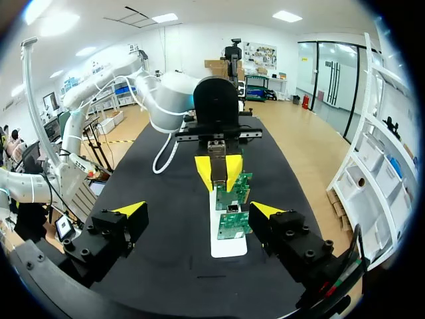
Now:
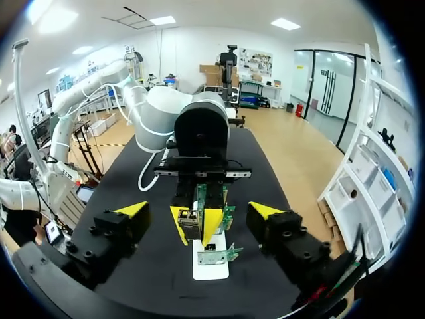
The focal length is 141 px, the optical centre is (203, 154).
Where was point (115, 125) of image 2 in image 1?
[123, 123]
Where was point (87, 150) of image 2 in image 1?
[98, 146]
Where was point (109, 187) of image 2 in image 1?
[123, 175]
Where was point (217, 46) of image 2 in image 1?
[221, 41]
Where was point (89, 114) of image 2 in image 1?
[96, 113]
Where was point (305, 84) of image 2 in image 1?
[310, 76]
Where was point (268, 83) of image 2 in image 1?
[274, 76]
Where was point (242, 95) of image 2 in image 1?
[249, 88]
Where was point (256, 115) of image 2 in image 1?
[263, 108]
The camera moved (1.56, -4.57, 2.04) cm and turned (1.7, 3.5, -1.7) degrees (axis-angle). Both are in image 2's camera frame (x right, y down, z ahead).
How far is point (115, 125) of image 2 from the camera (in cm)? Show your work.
Match in image 1: (123, 123)
Lens distortion: too large to triangulate
Estimated depth ~ 277.3 cm
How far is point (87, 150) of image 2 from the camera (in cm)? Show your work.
Match in image 1: (98, 146)
Lens distortion: too large to triangulate
Estimated depth ~ 119.2 cm
